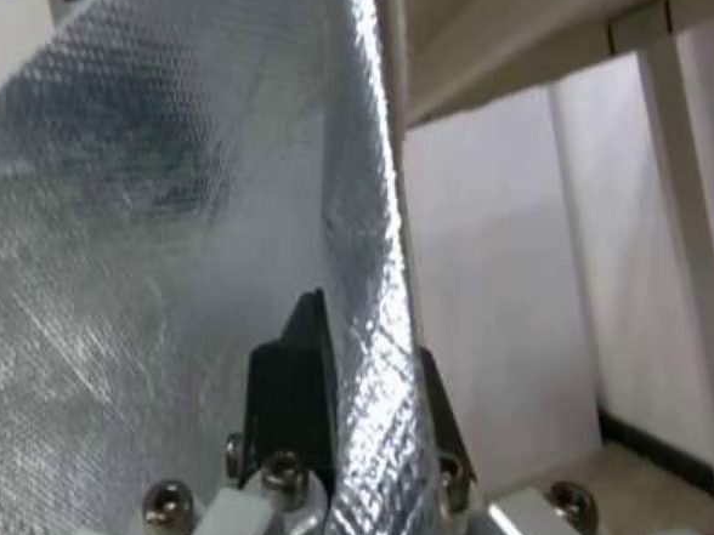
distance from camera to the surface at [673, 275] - 4ft.
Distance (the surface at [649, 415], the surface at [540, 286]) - 1ft.
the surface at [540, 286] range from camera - 5ft.
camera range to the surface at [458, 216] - 5ft.
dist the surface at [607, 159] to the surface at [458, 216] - 1ft.
